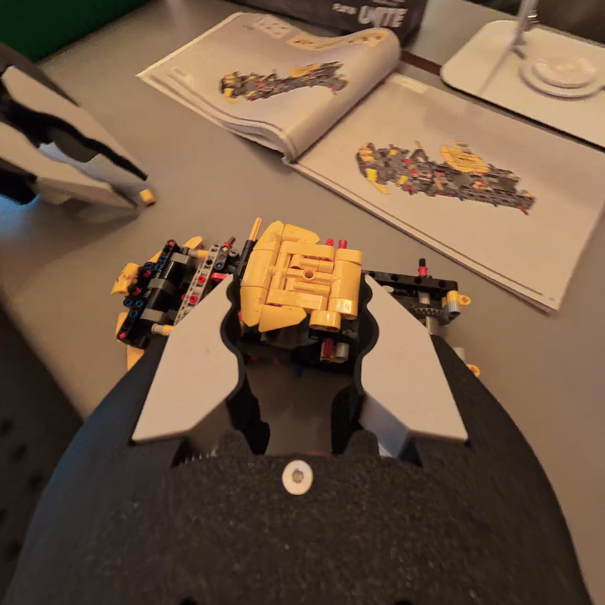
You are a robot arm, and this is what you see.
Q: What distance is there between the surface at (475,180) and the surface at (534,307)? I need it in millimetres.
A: 131 mm
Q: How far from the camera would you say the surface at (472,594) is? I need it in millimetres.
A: 37 mm
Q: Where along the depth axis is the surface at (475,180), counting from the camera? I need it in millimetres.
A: 245 mm
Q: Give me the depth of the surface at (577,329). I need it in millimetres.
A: 191 mm
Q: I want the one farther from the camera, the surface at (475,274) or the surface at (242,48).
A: the surface at (242,48)
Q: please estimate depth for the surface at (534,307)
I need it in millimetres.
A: 199 mm
